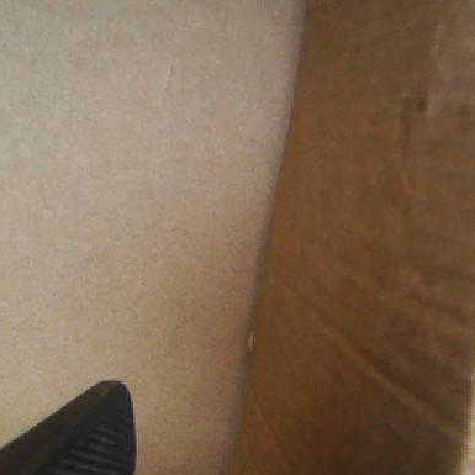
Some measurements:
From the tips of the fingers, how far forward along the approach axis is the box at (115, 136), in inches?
2.9 in
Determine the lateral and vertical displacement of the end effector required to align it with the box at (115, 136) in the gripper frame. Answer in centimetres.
left by 6.1 cm; up by 4.7 cm
